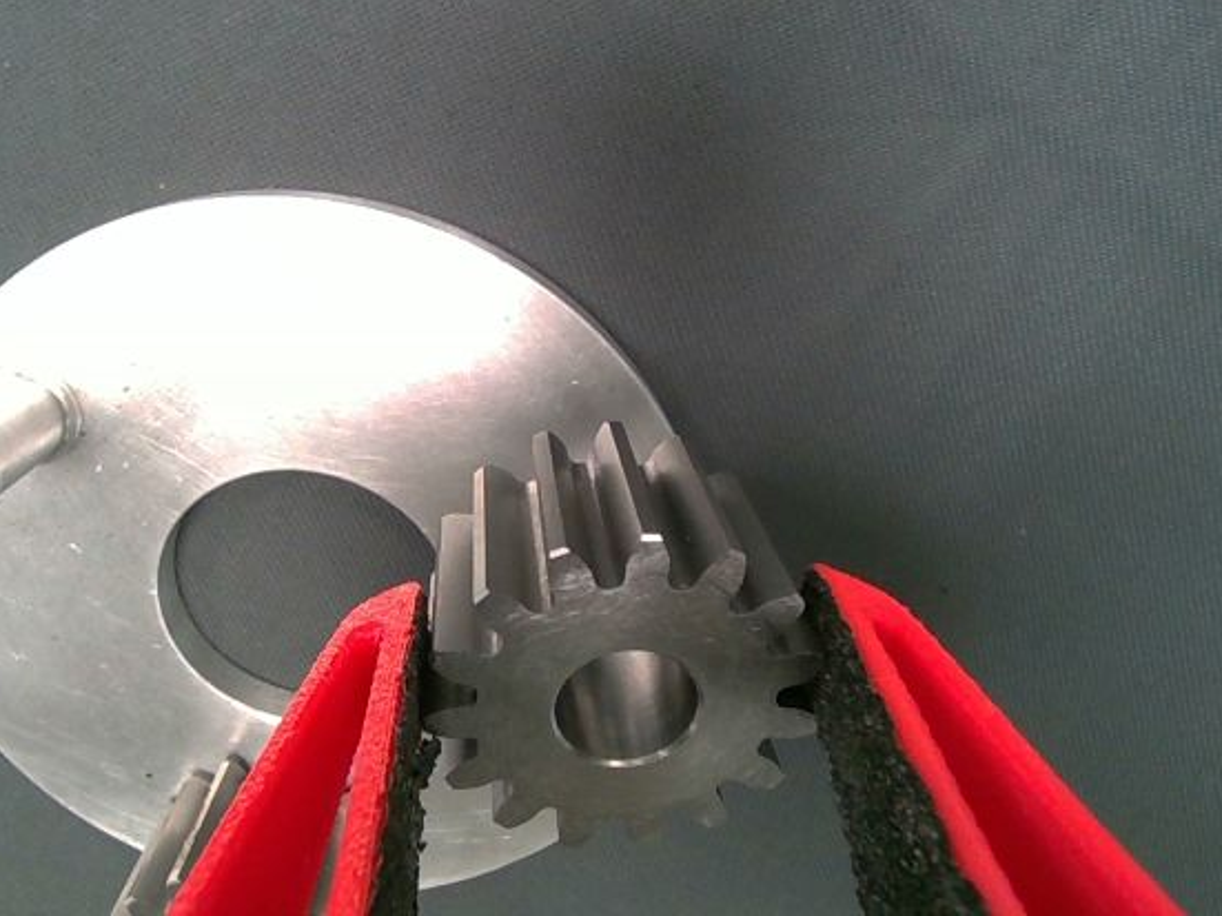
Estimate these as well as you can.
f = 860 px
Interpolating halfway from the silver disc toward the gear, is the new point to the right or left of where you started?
right

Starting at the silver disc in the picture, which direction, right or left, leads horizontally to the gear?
right

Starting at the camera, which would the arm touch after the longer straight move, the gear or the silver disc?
the silver disc

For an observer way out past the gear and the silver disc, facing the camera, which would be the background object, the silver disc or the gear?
the gear

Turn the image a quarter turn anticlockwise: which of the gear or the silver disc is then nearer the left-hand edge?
the silver disc

